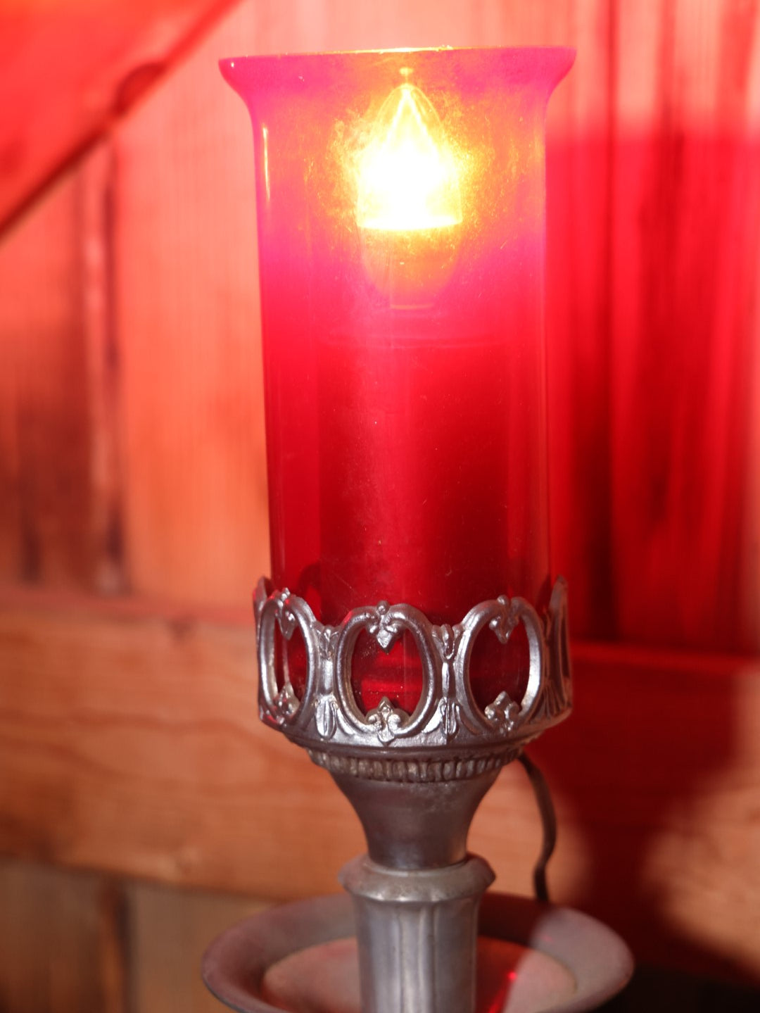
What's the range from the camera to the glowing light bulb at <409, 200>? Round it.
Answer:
approximately 61 cm
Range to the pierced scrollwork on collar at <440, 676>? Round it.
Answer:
approximately 61 cm
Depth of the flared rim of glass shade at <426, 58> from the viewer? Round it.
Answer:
approximately 60 cm
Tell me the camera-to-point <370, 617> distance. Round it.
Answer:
approximately 61 cm
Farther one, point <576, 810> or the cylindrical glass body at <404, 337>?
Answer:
point <576, 810>
